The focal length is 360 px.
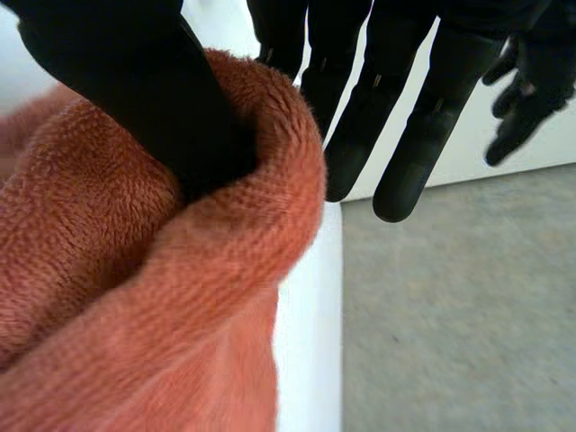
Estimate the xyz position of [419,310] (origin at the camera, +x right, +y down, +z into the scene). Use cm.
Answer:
(25.0, 18.1, 65.5)

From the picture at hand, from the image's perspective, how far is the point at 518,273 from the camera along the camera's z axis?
636 millimetres

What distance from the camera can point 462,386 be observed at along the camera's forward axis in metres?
0.551

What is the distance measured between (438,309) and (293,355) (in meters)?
0.359

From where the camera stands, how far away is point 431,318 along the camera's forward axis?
0.639m

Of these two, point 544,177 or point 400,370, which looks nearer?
point 400,370

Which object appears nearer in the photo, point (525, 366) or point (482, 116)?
point (525, 366)

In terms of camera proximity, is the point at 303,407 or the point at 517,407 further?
the point at 517,407

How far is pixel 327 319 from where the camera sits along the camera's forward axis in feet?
1.920

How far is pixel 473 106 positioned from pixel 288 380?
63.8cm

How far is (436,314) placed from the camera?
2.099 ft

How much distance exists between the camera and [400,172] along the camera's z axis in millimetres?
147

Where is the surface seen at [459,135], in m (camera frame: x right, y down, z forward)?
(0.374, -0.166, 0.755)

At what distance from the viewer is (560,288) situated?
594 millimetres

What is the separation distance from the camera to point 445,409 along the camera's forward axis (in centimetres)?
53.9

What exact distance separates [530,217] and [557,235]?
5.8 cm

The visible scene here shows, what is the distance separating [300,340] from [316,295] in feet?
0.359

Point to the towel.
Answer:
(136,298)
